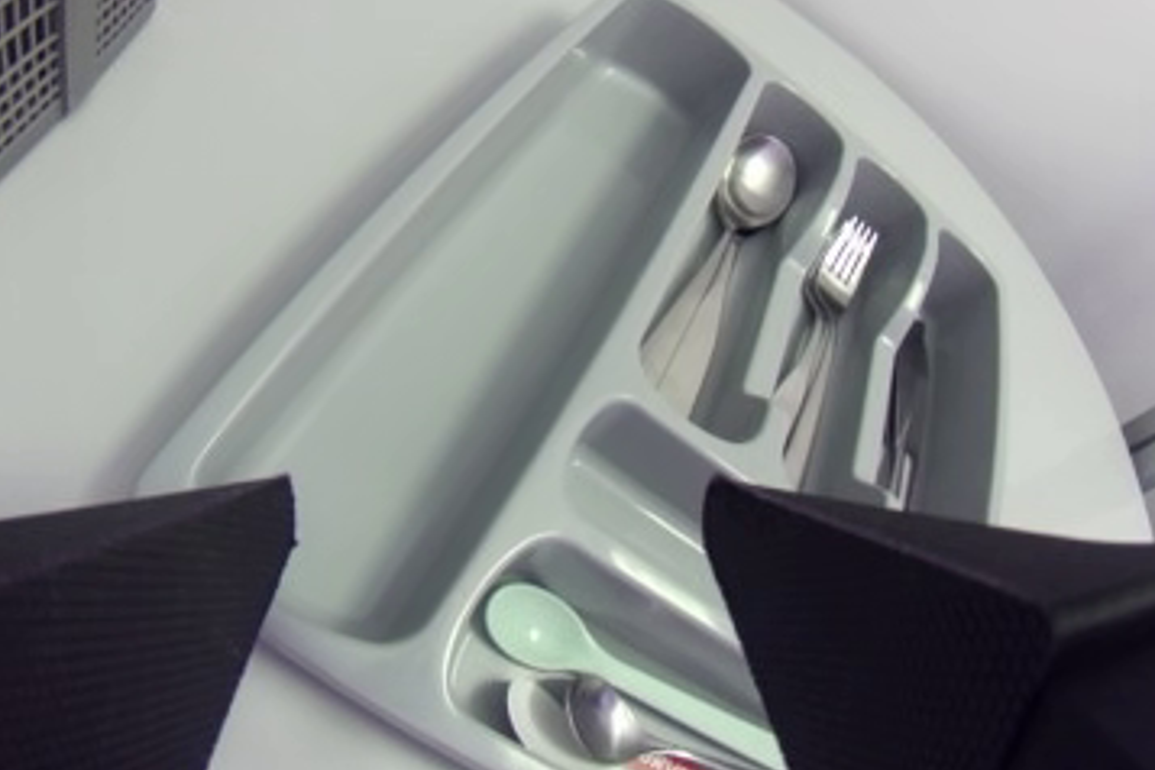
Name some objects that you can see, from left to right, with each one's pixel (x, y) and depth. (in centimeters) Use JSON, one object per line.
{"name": "metal spoon", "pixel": [528, 622], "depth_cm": 21.2}
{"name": "metal spoon", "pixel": [758, 182], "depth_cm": 36.4}
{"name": "metal fork", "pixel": [836, 276], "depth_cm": 36.9}

